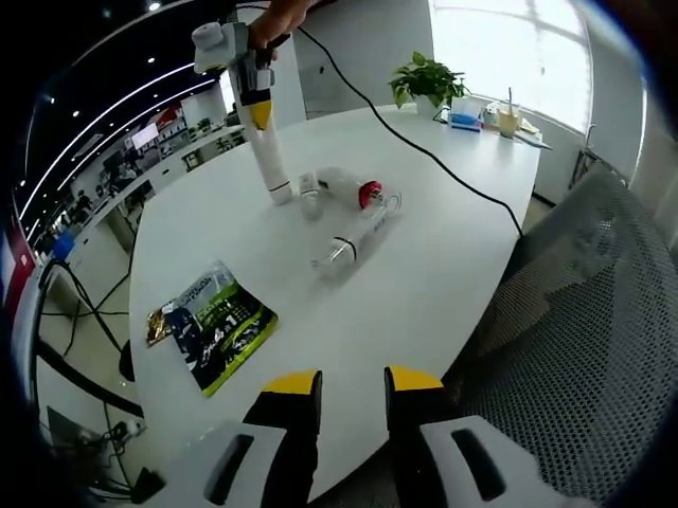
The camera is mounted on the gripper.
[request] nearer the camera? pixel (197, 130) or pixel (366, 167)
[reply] Pixel (366, 167)
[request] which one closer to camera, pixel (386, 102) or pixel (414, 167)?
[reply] Pixel (414, 167)
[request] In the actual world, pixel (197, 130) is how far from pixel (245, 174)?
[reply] Approximately 4954 millimeters
